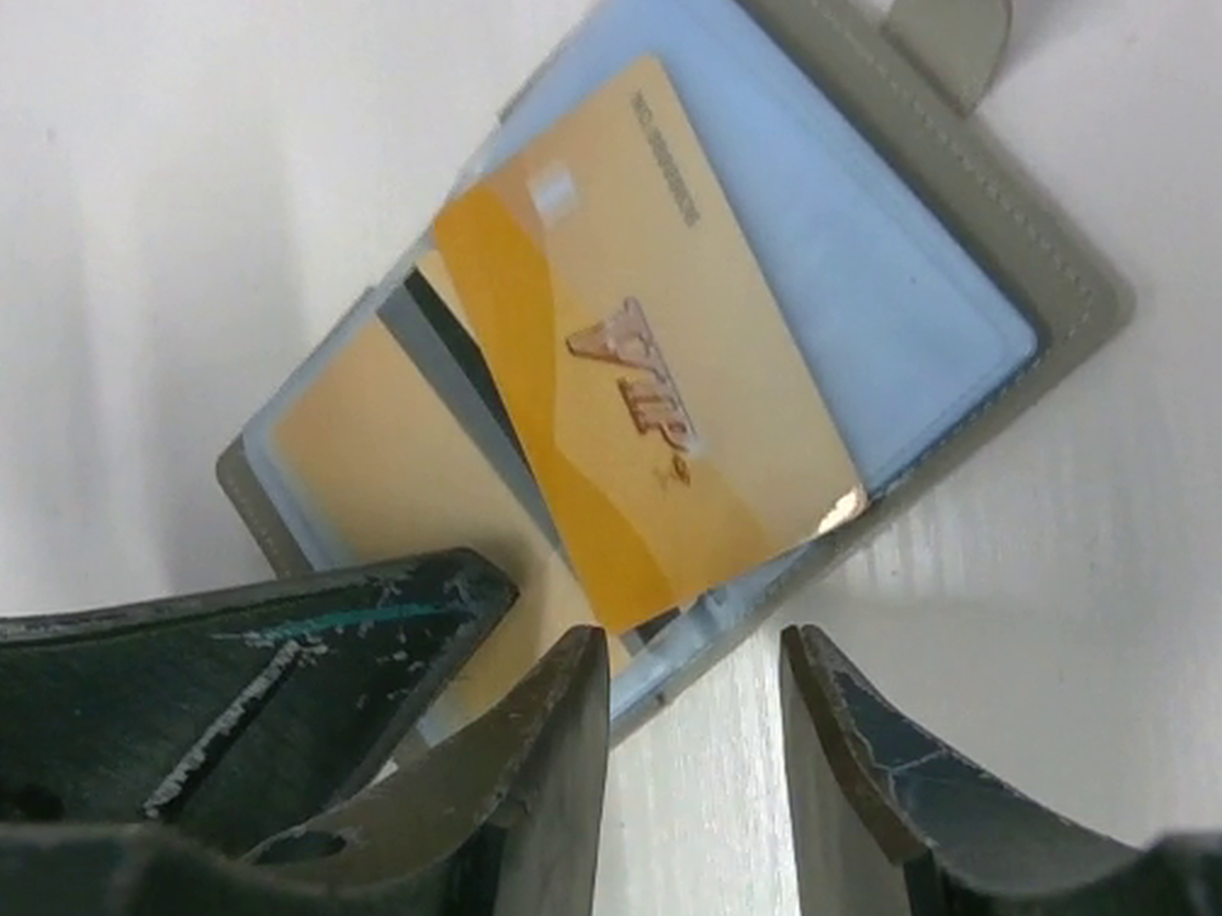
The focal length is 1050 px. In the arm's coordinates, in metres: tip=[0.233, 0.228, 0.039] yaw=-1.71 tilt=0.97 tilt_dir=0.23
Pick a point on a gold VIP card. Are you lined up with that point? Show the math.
Gold VIP card: pixel (618, 309)
Spot straight below the gripper: (787, 623)
Gap right in the image ≈ -0.026 m
Gap up in the image ≈ 0.055 m
Image right, in the arm's axes = (cos(yaw), sin(yaw)) = (cos(-1.71), sin(-1.71)) = (-0.139, -0.990)
Image up, in the arm's axes = (-sin(yaw), cos(yaw)) = (0.990, -0.139)
Move = gap right × image right + gap up × image up = -0.026 × (-0.139, -0.990) + 0.055 × (0.990, -0.139) = (0.058, 0.018) m
New position = tip + move = (0.233, 0.228) + (0.058, 0.018) = (0.291, 0.246) m
Length of the move = √(0.058² + 0.018²) = 0.061 m
Lined up (within 0.02 m)? 0.061 ≥ 0.02, so no
